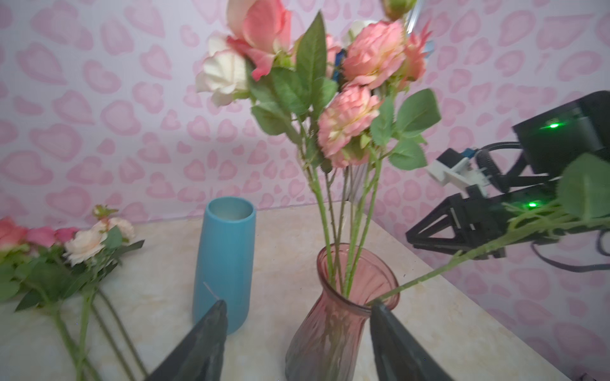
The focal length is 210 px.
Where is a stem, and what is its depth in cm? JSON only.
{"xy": [105, 298], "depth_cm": 36.9}
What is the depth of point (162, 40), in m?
0.456
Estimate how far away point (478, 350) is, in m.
0.447
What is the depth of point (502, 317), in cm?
57.0
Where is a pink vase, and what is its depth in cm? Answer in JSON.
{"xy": [325, 344], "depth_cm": 27.5}
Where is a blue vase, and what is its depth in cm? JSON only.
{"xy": [223, 271], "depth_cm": 30.6}
